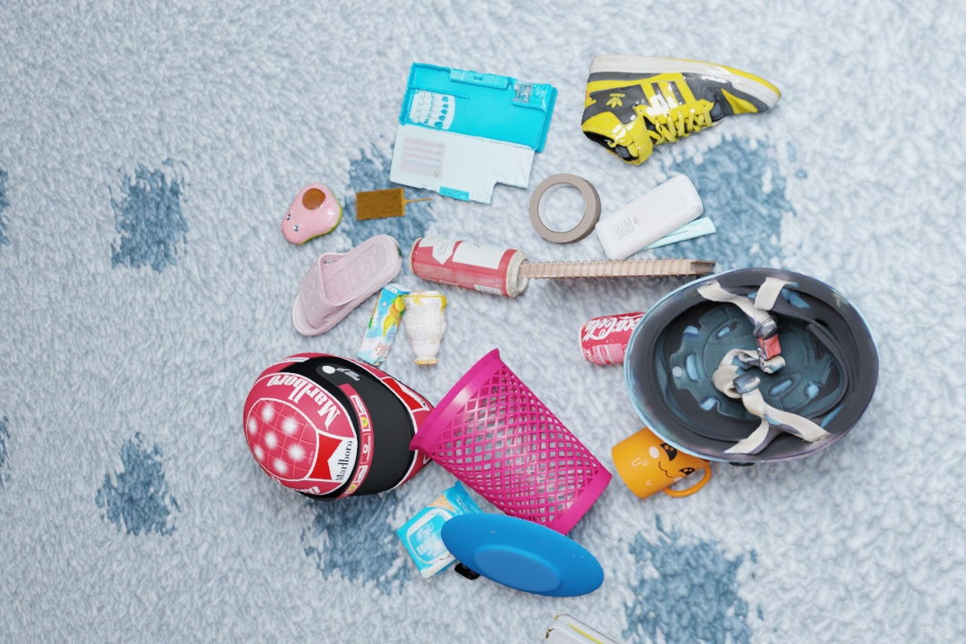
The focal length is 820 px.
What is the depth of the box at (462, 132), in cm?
117.8
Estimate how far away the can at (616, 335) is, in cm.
107.5
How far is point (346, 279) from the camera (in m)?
1.228
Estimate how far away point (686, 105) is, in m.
0.979
